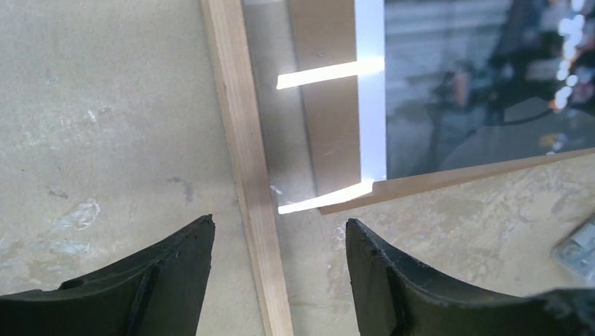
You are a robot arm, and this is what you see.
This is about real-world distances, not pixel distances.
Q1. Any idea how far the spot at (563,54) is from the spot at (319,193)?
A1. 18.0 centimeters

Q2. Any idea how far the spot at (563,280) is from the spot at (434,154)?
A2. 18.5 centimeters

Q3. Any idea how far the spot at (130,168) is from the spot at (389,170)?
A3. 15.7 centimeters

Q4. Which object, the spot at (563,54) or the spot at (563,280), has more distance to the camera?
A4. the spot at (563,280)

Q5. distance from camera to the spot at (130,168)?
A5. 17.9 centimeters

